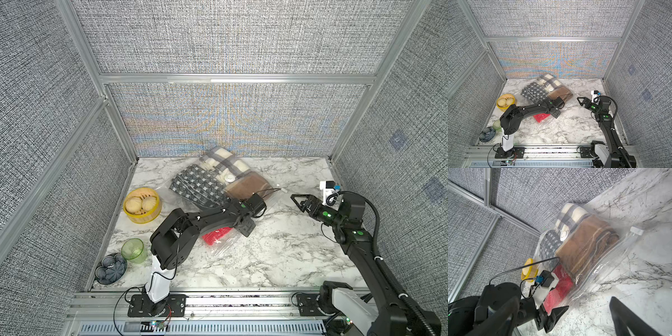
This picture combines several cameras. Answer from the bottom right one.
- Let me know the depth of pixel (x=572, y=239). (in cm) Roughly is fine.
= 38
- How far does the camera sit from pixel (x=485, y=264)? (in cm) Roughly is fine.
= 75
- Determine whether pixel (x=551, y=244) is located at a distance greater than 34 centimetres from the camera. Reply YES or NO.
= YES
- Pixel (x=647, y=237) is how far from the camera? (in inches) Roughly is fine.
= 9
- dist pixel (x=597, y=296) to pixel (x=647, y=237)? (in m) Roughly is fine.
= 0.20
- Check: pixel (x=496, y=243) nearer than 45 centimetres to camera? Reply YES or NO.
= NO
